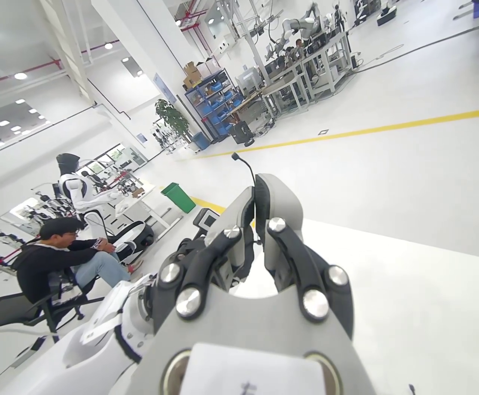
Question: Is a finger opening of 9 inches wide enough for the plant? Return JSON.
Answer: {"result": false}

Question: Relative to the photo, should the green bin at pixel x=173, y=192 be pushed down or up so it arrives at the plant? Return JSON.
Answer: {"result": "up"}

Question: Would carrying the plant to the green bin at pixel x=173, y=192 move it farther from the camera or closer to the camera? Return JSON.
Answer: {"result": "closer"}

